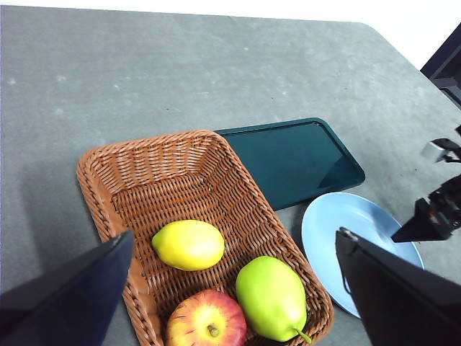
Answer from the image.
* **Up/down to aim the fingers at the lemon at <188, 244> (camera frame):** Down
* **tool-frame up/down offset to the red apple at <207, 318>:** 0.154 m down
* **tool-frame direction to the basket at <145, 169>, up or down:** Down
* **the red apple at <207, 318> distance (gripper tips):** 0.195 m
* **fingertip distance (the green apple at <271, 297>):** 0.216 m
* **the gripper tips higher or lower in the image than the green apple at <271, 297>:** Higher
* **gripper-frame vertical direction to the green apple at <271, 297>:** Down
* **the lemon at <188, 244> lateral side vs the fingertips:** Left
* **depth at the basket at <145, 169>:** 0.432 m
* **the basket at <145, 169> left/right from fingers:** 0.120 m left
